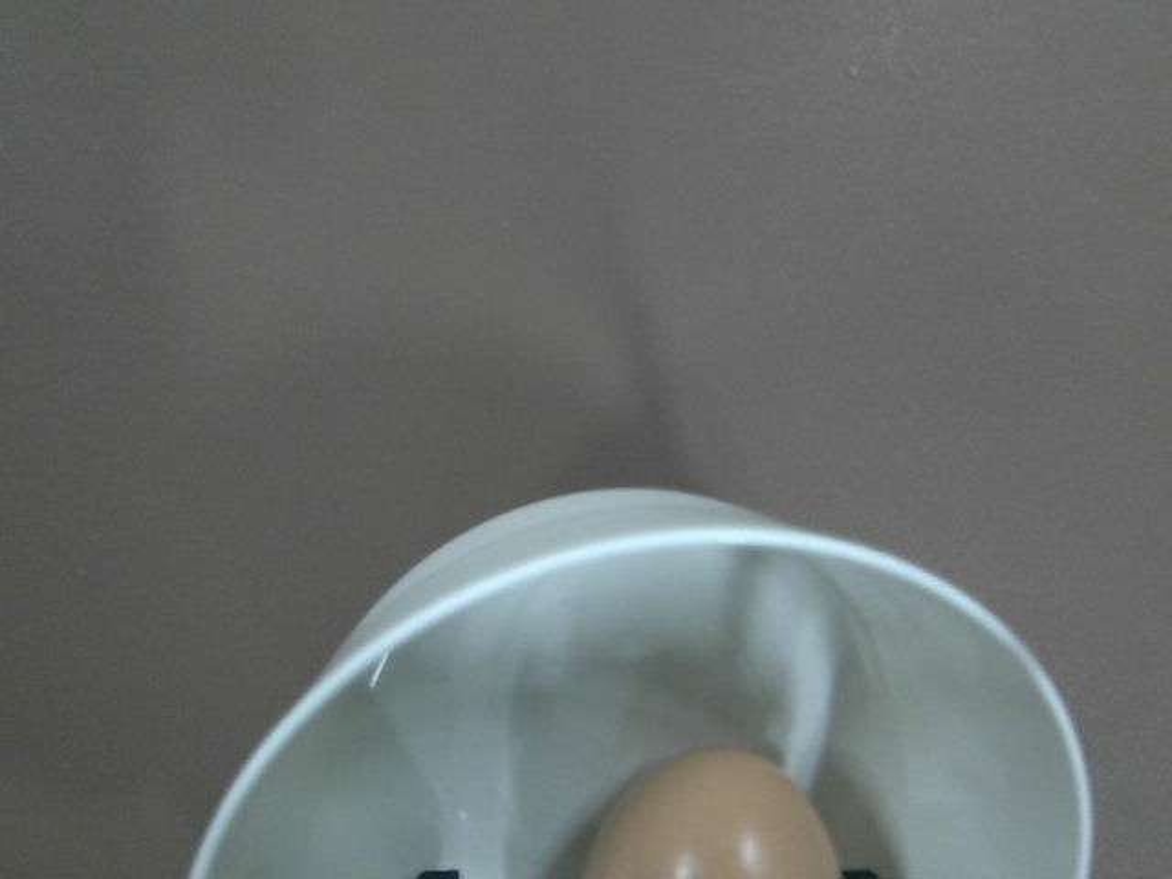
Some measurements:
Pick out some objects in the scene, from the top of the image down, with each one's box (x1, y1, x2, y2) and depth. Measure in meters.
1. white cup: [190, 489, 1091, 879], 0.169 m
2. brown egg: [584, 749, 841, 879], 0.140 m

